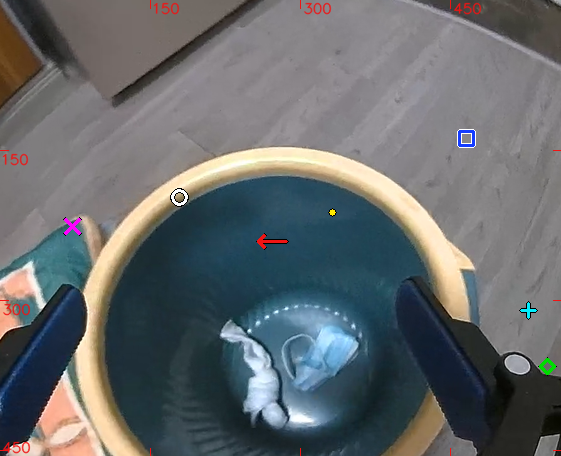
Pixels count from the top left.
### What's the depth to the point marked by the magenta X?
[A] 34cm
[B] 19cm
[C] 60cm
A

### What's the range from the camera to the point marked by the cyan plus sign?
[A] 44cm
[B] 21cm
A

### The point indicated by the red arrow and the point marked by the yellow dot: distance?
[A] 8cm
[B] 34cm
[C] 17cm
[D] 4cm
A

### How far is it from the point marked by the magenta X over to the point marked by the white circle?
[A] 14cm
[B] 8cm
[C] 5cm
A

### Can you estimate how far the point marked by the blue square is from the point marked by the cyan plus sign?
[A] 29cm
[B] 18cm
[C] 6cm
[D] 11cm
A

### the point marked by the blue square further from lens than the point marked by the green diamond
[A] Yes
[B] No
A

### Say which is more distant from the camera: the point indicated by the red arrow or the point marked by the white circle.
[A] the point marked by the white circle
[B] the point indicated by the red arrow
B

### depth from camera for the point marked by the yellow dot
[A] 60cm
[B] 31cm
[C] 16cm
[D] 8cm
B

